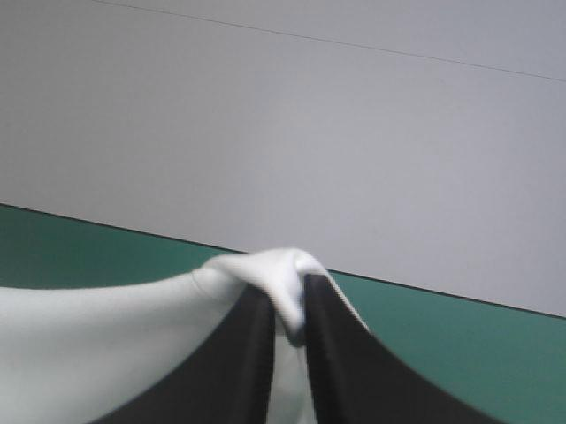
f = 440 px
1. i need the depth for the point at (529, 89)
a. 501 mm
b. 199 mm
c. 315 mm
a.
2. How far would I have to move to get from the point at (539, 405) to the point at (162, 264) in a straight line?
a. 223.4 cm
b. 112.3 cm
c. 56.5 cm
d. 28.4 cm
d.
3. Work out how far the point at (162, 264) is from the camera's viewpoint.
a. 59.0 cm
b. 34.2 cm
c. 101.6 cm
b.
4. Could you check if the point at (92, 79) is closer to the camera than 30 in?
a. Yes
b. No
a.
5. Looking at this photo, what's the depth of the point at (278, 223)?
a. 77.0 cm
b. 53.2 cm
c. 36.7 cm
c.
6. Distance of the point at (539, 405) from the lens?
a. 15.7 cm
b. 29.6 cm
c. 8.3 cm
b.
